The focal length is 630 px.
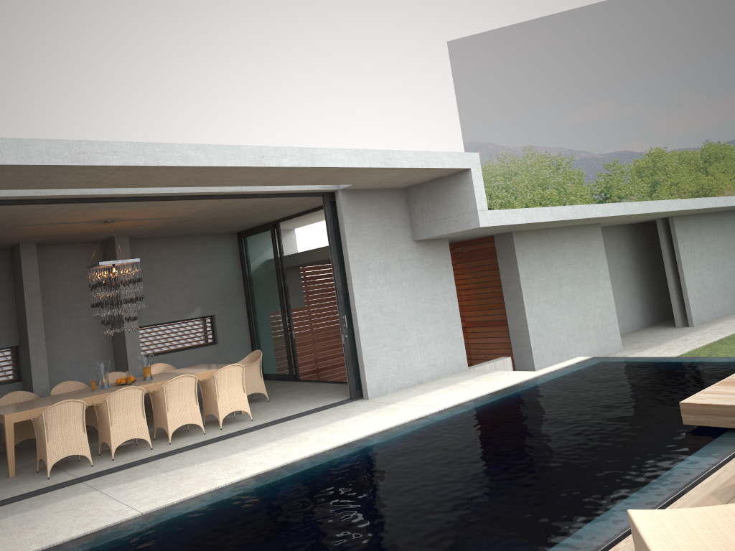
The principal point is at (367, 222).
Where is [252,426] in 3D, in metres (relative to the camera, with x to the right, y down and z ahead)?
(-1.59, 2.83, 8.78)

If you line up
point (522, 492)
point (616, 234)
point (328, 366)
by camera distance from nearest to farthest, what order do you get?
1. point (522, 492)
2. point (328, 366)
3. point (616, 234)

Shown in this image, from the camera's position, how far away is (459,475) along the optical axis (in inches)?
218

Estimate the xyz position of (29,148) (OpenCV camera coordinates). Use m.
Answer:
(-3.10, -0.68, 5.83)

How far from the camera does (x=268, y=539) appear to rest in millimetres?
4697

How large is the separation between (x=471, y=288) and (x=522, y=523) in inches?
376

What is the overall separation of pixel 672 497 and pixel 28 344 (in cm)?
988

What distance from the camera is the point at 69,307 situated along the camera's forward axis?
460 inches

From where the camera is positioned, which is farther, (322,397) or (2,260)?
(2,260)

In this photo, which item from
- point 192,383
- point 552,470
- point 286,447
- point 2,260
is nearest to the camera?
point 552,470

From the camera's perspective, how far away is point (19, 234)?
9804 mm

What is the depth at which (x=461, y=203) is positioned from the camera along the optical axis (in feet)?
32.6

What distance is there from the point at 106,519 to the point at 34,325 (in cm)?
594

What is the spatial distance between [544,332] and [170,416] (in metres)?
7.48

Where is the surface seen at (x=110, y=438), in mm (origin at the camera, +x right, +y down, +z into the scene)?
(-3221, 2718, 7961)

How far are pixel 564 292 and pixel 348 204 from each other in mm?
5823

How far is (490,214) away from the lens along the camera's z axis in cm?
987

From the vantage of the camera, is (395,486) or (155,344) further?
(155,344)

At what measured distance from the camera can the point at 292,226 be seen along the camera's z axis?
1447 cm

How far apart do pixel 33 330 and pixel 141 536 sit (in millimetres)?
6602

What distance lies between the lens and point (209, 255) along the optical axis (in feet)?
44.6

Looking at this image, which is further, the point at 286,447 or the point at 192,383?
the point at 192,383

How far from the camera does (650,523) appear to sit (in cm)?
340
